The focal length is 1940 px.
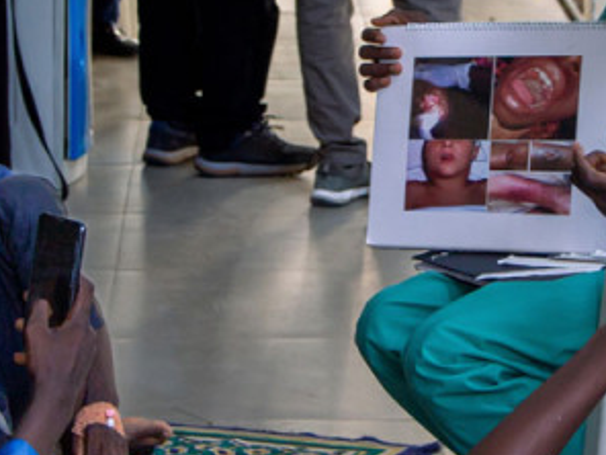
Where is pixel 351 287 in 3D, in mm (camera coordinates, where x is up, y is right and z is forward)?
(-168, 134, 5403)

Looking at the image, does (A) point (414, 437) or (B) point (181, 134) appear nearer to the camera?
(A) point (414, 437)

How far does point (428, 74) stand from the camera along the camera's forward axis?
3379mm

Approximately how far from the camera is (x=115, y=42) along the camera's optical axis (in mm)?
8172

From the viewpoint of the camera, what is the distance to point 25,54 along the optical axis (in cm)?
608

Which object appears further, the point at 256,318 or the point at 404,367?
the point at 256,318

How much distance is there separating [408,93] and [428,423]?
0.57m

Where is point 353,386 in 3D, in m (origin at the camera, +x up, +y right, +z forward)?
(-0.38, 0.12, 4.68)

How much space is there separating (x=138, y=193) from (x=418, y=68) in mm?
3018

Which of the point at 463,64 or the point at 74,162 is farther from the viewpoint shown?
the point at 74,162

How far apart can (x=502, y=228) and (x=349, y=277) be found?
2146 millimetres

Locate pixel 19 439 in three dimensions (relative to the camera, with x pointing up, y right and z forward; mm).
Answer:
(-283, -379, 2603)

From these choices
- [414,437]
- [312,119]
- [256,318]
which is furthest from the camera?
[312,119]

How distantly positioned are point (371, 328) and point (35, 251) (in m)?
0.60

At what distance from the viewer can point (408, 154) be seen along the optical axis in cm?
342

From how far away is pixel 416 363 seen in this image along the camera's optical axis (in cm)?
322

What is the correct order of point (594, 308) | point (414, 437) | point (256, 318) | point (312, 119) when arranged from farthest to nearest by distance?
point (312, 119)
point (256, 318)
point (414, 437)
point (594, 308)

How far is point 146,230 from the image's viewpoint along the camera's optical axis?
593cm

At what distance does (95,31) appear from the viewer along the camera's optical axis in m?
8.17

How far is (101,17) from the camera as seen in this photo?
8143mm

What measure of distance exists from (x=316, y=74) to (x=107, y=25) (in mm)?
2177

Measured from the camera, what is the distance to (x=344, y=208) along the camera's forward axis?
616 centimetres

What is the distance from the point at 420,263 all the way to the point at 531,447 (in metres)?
1.36
